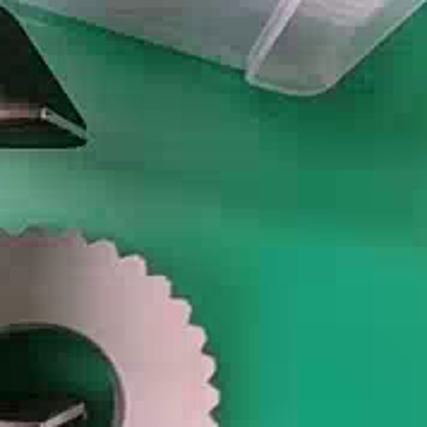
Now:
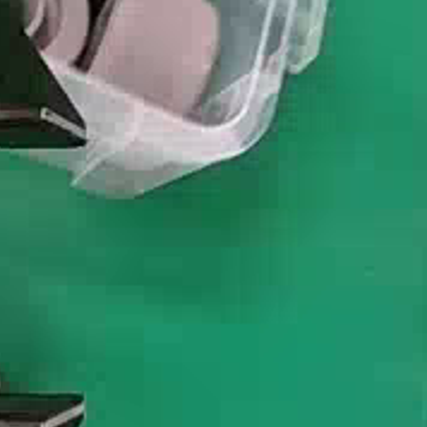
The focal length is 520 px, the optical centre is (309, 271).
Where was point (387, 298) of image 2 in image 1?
out of view
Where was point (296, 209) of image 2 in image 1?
out of view
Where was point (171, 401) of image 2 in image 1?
[399, 368]
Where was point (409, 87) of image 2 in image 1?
out of view
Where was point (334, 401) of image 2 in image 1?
out of view
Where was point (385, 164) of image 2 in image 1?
out of view
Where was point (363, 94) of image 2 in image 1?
out of view
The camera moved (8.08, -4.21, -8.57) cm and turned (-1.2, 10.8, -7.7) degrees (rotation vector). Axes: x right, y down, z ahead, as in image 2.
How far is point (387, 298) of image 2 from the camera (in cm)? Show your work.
In image 1: out of view, so can't triangulate
Depth ≈ 46.0 cm
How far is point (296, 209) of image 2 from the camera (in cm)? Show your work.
In image 1: out of view, so can't triangulate
Depth ≈ 41.0 cm
